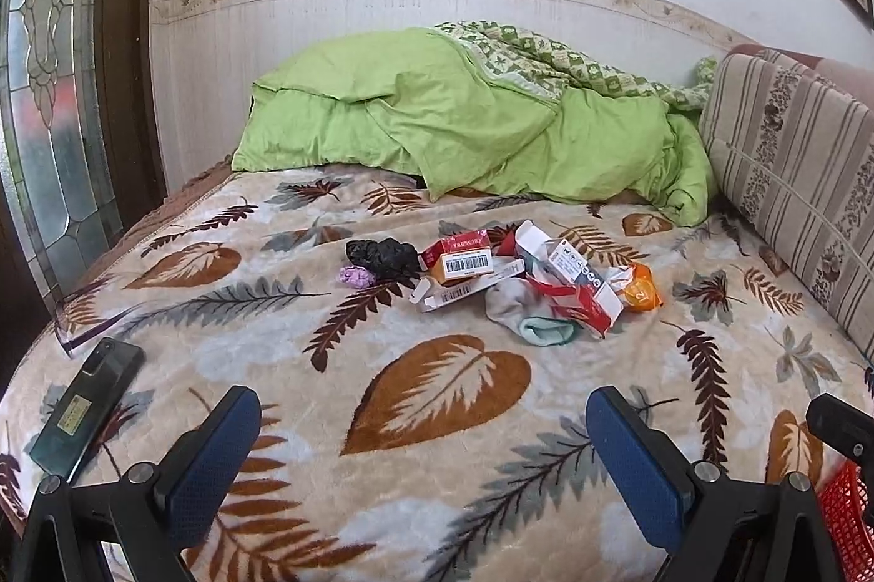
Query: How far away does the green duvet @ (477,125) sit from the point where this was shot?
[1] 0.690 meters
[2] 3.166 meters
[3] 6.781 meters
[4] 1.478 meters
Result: 1
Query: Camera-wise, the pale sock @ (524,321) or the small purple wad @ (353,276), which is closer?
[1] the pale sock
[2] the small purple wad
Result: 1
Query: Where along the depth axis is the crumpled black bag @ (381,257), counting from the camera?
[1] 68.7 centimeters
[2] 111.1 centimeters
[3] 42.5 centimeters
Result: 3
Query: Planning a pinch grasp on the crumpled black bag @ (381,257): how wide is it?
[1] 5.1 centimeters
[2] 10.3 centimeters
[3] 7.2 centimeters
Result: 1
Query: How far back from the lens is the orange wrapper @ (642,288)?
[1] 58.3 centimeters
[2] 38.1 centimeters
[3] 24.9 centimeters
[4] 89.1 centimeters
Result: 2
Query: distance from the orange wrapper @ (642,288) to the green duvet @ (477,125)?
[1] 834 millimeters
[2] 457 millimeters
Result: 2
